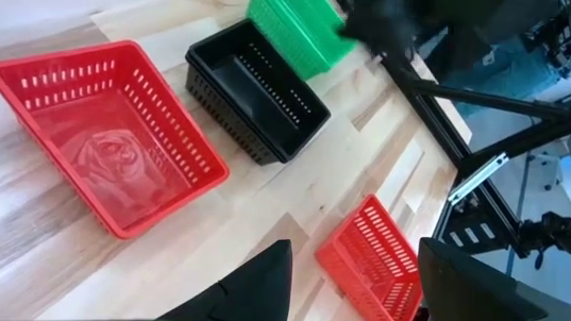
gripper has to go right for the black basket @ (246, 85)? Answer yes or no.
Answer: no
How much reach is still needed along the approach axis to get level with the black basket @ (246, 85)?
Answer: It's 38.2 cm.
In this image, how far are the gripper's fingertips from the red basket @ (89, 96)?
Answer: 34.2 cm away.
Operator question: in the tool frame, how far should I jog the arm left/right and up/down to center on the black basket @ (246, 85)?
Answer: It's 11.4 cm left and 3.6 cm up.
